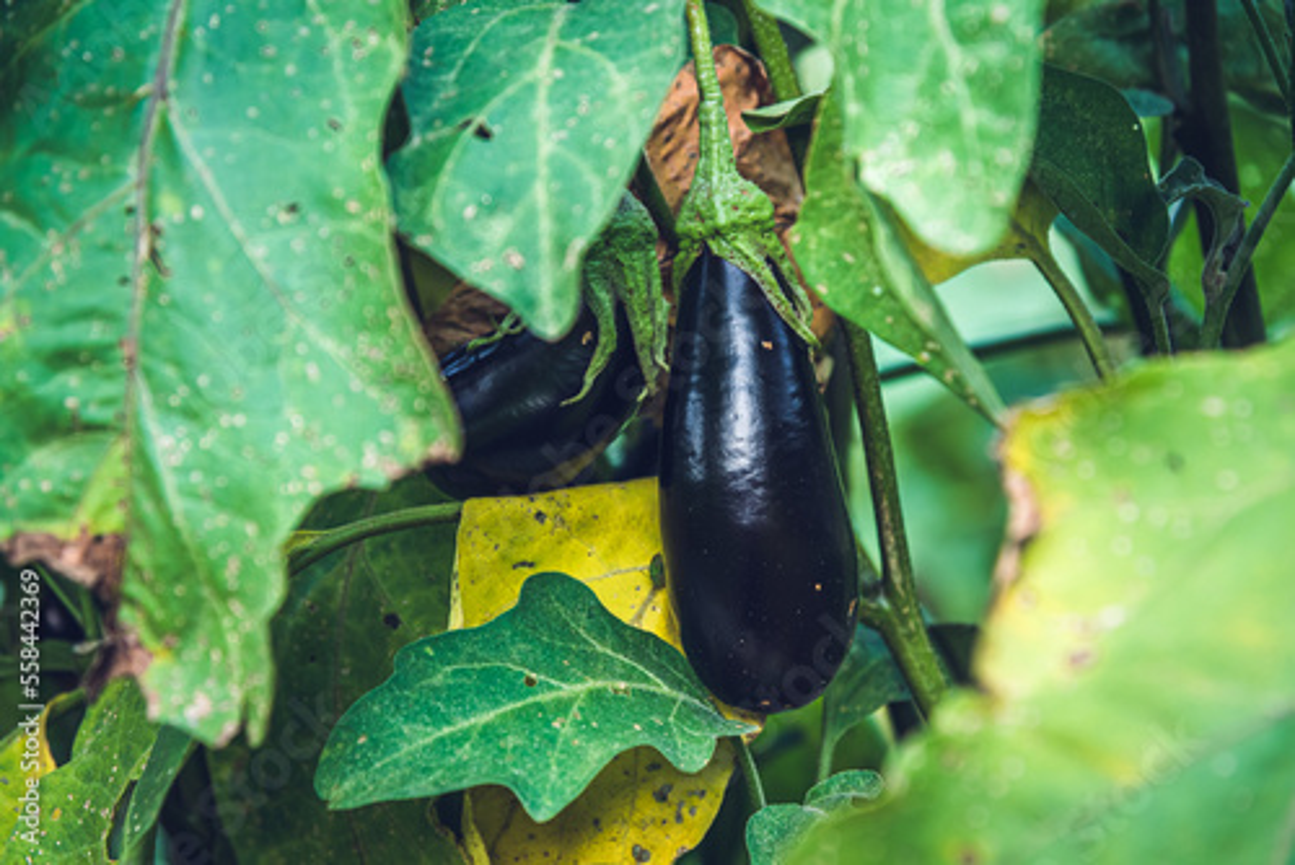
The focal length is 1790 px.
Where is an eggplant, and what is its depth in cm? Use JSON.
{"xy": [749, 498], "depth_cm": 58.5}
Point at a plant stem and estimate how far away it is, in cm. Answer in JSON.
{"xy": [892, 537], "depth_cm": 66.2}
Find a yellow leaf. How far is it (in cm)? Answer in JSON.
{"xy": [568, 547], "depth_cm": 67.3}
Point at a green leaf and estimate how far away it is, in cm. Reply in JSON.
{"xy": [524, 708], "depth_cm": 60.8}
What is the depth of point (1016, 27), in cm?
48.8
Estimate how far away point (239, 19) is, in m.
0.528
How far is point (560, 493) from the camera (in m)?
0.675
